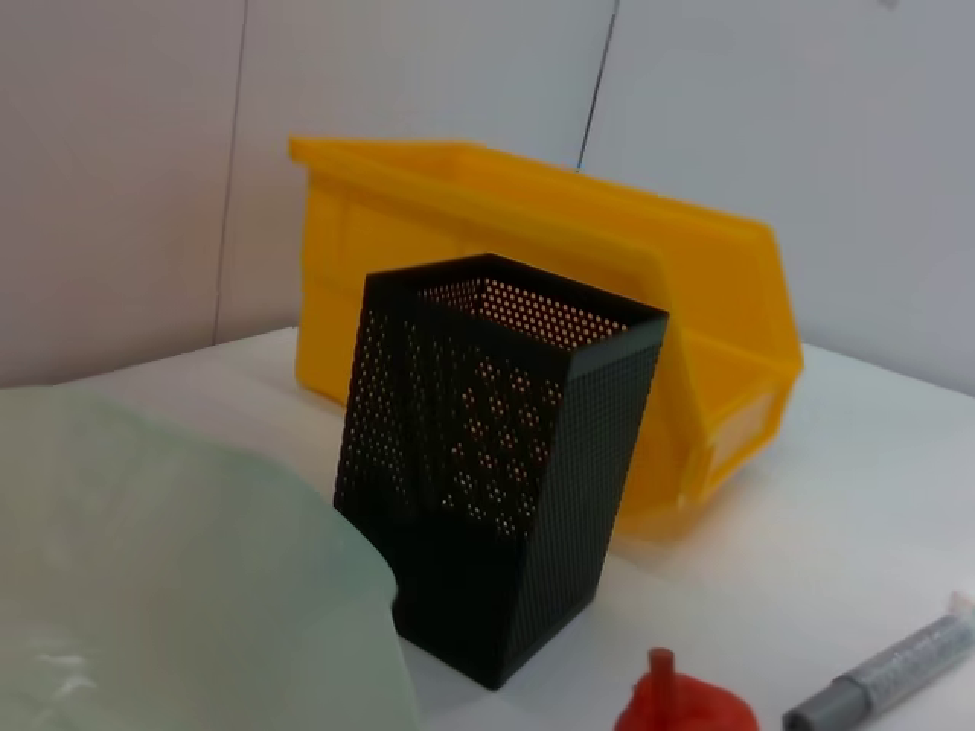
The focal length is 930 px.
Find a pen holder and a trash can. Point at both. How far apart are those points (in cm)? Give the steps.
Pen holder: at (495, 459), depth ≈ 25.4 cm
Trash can: at (610, 274), depth ≈ 33.8 cm
Difference in the image plane ≈ 7.3 cm
Depth difference = 33.8 − 25.4 = 8.4 cm
Distance = √(difference in the image plane² + depth difference²) = √(7.3² + 8.4²) = 11.1 cm
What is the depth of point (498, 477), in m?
0.254
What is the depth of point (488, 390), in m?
0.251
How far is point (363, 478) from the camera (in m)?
0.284
